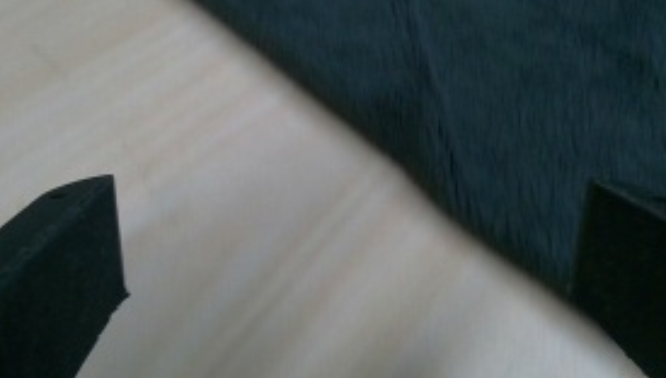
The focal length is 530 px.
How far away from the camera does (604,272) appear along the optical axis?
0.093m

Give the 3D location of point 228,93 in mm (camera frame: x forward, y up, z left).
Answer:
(169, 31, 34)

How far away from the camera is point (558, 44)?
0.626 ft

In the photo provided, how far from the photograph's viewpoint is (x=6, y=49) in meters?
0.166

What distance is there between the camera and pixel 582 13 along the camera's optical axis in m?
0.201

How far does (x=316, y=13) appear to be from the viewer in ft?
0.596

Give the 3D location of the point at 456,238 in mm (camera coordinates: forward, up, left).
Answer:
(155, -14, -35)

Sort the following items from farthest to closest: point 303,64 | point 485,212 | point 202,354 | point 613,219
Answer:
point 303,64 → point 485,212 → point 202,354 → point 613,219

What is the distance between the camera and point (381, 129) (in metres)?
0.166

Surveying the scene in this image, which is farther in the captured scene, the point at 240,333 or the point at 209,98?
the point at 209,98

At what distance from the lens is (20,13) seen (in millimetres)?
174

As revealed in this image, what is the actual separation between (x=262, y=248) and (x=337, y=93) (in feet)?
0.187

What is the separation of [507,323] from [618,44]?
117mm

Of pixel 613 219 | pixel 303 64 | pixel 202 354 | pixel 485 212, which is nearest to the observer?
pixel 613 219

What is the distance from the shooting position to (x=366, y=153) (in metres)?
0.165

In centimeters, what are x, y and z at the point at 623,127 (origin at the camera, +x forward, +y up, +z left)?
(17.4, 2.0, -9.3)

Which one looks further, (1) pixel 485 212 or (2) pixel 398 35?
(2) pixel 398 35

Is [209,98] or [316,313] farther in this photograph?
[209,98]

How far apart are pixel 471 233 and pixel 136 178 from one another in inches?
3.88

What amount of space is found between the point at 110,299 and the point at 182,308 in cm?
4.7

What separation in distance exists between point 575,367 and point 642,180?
6.3cm

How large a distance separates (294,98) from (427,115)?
43mm

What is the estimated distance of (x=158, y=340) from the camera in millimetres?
129
